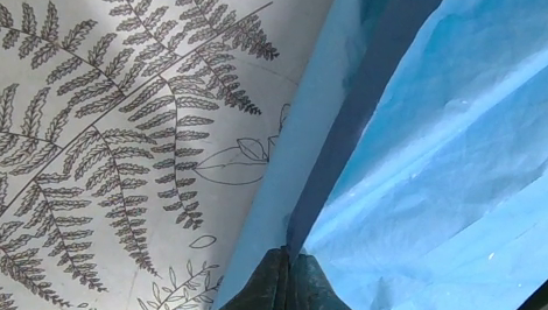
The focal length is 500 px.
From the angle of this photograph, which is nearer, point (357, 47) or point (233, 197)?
point (357, 47)

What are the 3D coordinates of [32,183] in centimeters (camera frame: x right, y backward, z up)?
(-7.3, -15.5, -0.9)

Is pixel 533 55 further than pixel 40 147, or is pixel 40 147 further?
pixel 40 147

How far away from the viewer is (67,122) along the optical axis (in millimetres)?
152

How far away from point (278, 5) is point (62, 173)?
84 millimetres

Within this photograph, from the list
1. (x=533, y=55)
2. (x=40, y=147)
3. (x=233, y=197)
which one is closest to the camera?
(x=533, y=55)

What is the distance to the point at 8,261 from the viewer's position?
0.524 ft

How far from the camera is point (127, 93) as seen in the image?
15.5cm

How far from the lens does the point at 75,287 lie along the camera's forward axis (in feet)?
0.55

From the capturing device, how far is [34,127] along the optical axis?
0.493 ft

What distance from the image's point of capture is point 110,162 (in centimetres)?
16.0

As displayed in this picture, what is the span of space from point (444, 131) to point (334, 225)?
0.04 m

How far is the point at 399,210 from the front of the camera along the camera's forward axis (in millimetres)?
146

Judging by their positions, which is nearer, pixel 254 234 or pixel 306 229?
pixel 306 229

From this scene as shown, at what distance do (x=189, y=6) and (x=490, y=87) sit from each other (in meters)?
0.09

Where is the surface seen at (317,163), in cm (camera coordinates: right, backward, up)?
(1.2, -14.0, -0.3)

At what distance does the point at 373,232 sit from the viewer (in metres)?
0.15

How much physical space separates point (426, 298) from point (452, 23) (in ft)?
0.28

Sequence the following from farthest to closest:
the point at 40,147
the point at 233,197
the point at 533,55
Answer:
the point at 233,197 > the point at 40,147 > the point at 533,55

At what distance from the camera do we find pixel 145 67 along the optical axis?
15.4 cm

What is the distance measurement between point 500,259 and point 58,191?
142 mm

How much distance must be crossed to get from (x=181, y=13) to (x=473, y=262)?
119mm

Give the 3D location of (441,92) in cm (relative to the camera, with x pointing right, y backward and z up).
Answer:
(4.5, -13.3, 1.6)
